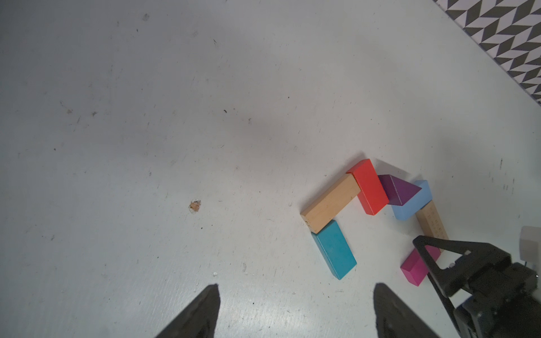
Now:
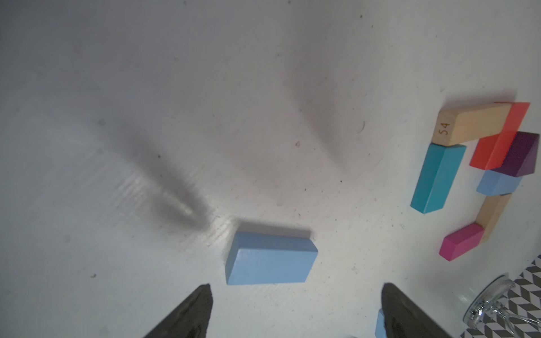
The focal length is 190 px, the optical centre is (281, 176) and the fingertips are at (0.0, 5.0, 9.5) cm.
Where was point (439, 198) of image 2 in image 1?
[347, 260]
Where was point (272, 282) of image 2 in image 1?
out of view
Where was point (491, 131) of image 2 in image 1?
[350, 197]
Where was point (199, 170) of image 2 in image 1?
out of view
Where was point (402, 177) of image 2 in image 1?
[306, 265]
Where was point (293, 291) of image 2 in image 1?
out of view
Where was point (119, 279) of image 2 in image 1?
out of view
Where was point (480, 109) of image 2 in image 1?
[326, 195]
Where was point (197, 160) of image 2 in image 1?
out of view
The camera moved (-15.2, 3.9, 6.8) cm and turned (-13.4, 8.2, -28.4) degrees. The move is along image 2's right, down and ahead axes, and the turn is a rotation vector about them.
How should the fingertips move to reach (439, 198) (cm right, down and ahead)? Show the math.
Match in image 1: (347, 260)
Lens distortion: small
Without the rotation = (347, 260) rotated by (13.4, -8.2, 28.4) degrees = (282, 224)
Shift in x = 282 - 439 = -157 px
Pixels from centre = 282 - 281 = 1 px
Depth = (focal length × move right - pixels from centre × move ahead) / shift = (190 × (-15.2) - 1 × 6.8) / (-157) = (-2888 - 6.8) / (-157) = -2894.8 / (-157) = 18.4 cm
Right of the camera = (x - centre x) × depth / focal length = (439 - 281) × 18.4 / 190 = 15.3 cm
Down from the camera = (y - centre y) × depth / focal length = (198 - 176) × 18.4 / 190 = 2.1 cm
Offset = (right, down, depth) - fingertips = (15.3, 2.1, 18.4) - (0.0, 5.0, 9.5) = (15.3, -2.9, 8.9) cm
Between the fingers? no
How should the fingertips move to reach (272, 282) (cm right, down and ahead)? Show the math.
Match in image 1: out of view, so can't triangulate
Depth by eye ≈ 14.0 cm
Right of the camera ≈ -0.7 cm
Down from the camera ≈ 7.3 cm
Offset = (right, down, depth) - fingertips = (-0.7, 7.3, 14.0) - (0.0, 5.0, 9.5) = (-0.7, 2.3, 4.5) cm
Between the fingers? no
